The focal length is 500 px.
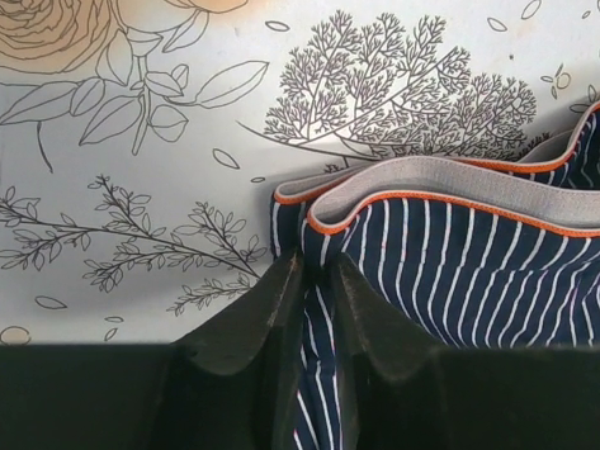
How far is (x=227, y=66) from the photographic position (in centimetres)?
12.4

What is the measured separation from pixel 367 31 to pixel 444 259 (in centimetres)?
7.6

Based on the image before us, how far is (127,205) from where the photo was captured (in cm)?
13.3

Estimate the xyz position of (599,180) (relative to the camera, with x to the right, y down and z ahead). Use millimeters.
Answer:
(106, -16, 170)

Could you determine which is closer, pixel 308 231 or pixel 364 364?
pixel 364 364

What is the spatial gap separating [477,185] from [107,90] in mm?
105

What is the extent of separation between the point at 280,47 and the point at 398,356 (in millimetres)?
85

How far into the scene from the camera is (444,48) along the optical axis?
5.47 inches

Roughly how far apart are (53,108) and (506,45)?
12.6cm

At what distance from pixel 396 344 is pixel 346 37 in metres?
0.085

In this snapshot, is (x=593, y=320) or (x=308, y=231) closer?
(x=308, y=231)

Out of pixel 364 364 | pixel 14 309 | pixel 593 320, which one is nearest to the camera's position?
pixel 364 364

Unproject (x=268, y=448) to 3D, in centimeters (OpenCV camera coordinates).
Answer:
(-0.4, 3.2, 7.2)

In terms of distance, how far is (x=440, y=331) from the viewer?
0.185 m

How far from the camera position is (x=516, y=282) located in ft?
0.570

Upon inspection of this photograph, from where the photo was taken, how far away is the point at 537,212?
151 mm

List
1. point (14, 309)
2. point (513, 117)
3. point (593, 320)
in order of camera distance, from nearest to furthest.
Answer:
point (14, 309) < point (513, 117) < point (593, 320)

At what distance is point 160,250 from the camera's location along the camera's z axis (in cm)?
14.2

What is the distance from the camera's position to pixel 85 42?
11.2 cm

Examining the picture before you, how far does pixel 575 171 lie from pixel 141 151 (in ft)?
0.462

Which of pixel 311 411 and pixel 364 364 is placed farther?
pixel 311 411

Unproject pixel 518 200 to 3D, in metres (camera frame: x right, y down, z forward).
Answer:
(0.067, -0.007, 0.149)

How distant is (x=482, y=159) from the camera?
0.154 m
